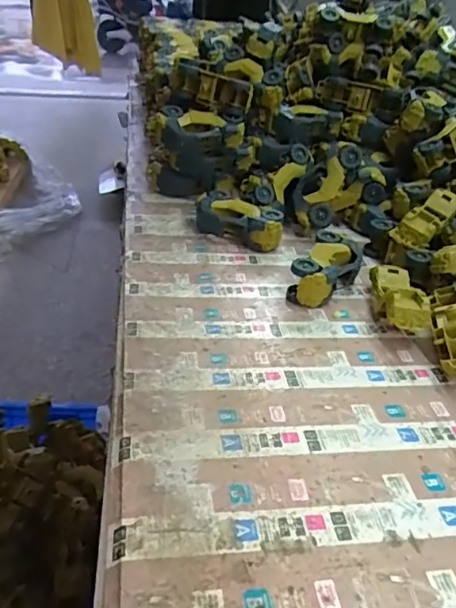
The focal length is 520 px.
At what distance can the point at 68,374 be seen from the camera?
1626mm

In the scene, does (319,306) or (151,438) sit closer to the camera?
(151,438)

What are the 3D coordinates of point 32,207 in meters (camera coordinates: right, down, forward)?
(-1.004, -0.495, 2.633)

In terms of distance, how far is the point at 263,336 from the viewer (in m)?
0.69

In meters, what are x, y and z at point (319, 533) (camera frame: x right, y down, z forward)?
(0.079, 0.196, 0.450)

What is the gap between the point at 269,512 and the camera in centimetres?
46.7

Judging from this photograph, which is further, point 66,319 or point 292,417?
point 66,319

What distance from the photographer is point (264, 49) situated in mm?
1106

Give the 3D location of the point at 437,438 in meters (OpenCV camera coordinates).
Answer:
(0.224, 0.143, 0.557)

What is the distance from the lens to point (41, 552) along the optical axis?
2.989 feet

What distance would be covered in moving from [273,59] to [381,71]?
24.0cm

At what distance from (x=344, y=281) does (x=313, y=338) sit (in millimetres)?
162

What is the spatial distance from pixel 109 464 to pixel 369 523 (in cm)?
24.6

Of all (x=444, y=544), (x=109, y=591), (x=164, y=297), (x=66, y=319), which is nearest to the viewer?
(x=109, y=591)

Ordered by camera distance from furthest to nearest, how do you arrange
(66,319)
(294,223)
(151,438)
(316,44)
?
(66,319) > (316,44) > (294,223) > (151,438)

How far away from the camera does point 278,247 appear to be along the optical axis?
0.91m

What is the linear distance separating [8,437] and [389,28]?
44.81 inches

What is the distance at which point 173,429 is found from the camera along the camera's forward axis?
537 millimetres

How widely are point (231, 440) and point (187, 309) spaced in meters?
0.24

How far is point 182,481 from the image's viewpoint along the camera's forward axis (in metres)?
0.48

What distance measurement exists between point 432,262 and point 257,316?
28.1 cm

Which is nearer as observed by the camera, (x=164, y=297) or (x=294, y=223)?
(x=164, y=297)

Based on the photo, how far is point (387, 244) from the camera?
2.895ft
